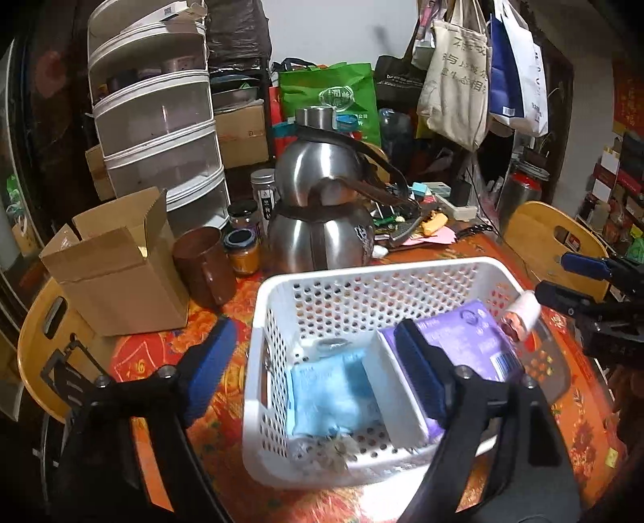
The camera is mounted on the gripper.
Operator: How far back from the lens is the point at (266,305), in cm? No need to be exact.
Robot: 23
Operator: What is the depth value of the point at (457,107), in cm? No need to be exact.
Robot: 54
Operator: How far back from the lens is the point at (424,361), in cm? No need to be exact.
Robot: 8
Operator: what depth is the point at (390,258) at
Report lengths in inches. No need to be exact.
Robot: 18
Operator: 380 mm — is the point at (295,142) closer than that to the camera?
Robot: Yes
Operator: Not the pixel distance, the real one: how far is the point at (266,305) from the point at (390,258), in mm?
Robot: 300
